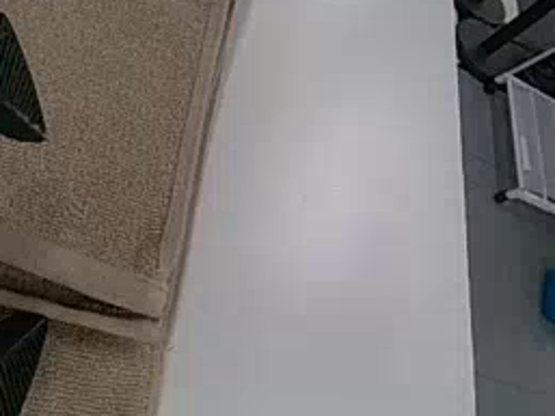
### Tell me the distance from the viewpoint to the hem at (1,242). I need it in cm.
17.6 cm.

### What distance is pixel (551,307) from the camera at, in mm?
1690 mm.

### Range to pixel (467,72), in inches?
79.4 in.

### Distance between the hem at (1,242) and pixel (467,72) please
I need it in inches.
83.1 in.

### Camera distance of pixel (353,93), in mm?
341 mm.

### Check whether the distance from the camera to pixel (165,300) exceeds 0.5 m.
Nope.

